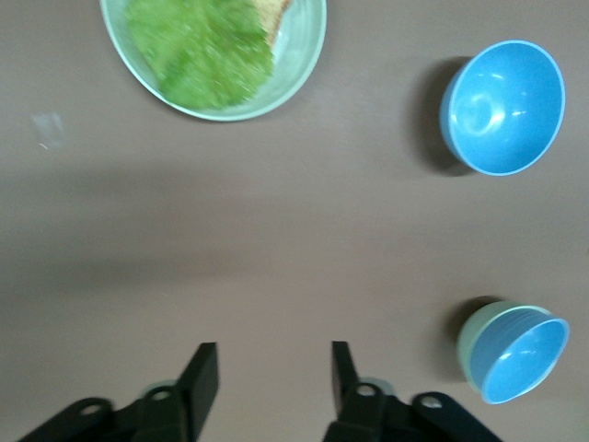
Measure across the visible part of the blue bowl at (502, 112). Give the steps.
True size ≈ 13.9 cm
Opposite edges: (457, 157), (553, 60)
Size in the image = sqrt((553 - 457)^2 + (157 - 60)^2) = 136 px
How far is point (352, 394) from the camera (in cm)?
11.3
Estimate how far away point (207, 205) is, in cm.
39.0
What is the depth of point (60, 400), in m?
0.413
